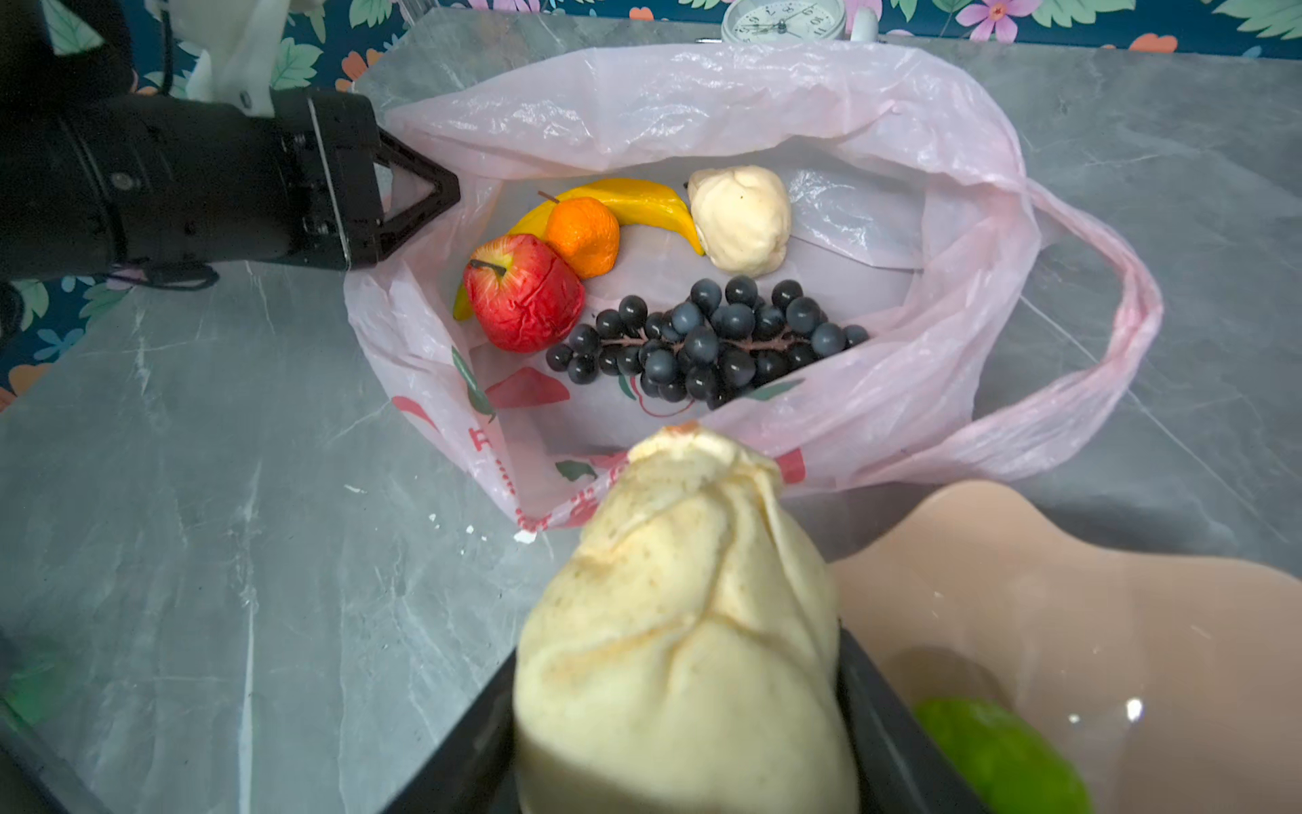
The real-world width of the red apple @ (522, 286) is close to 6.5 cm.
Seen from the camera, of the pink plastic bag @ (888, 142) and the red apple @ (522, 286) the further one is the red apple.
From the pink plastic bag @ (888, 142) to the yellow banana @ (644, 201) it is 18.1 cm.
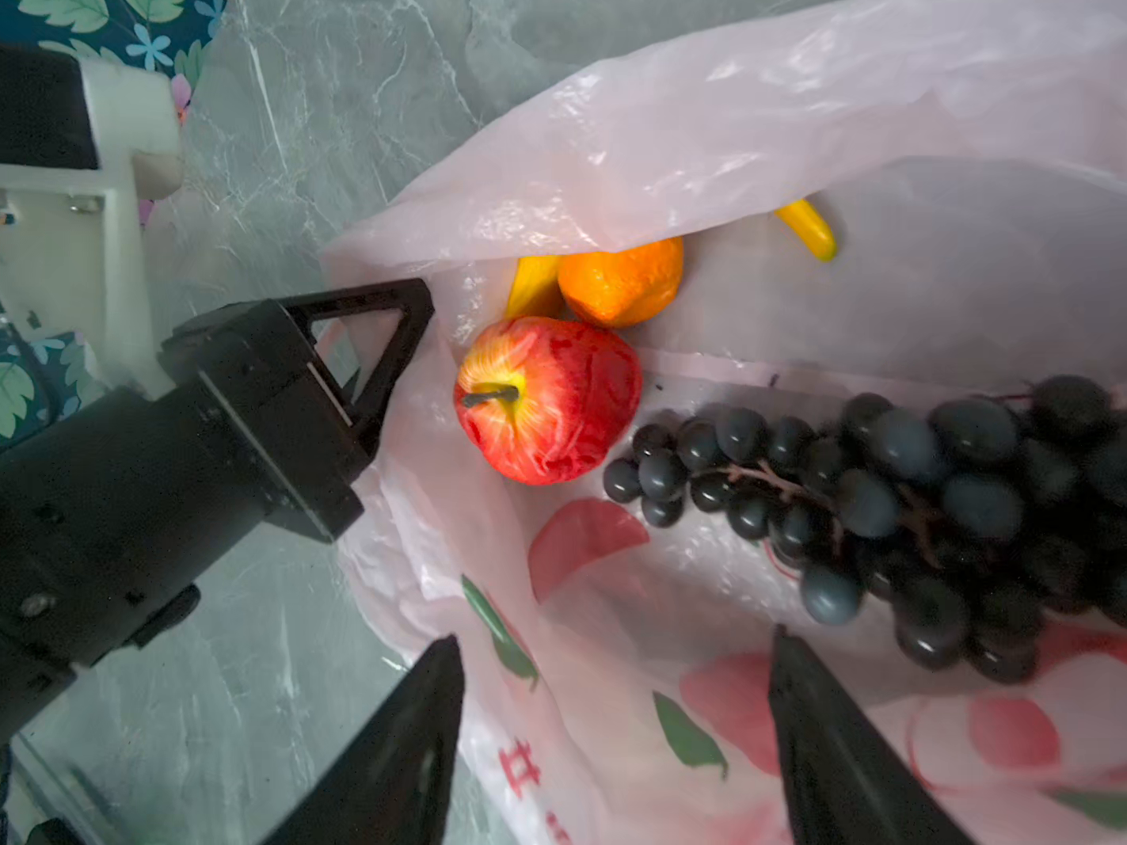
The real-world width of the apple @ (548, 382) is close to 6.8 cm.
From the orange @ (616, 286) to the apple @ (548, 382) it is 4.5 cm.
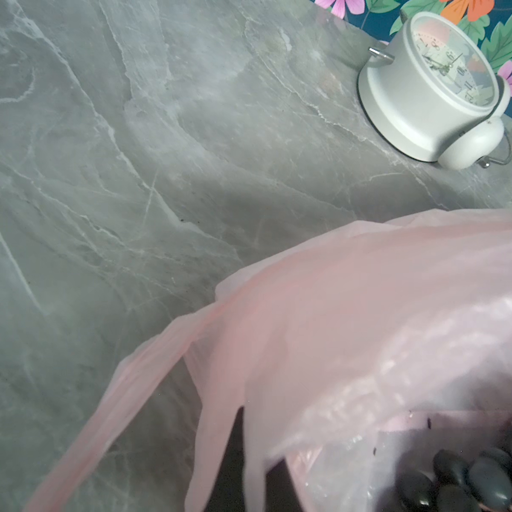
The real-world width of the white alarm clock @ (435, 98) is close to 12.8 cm.
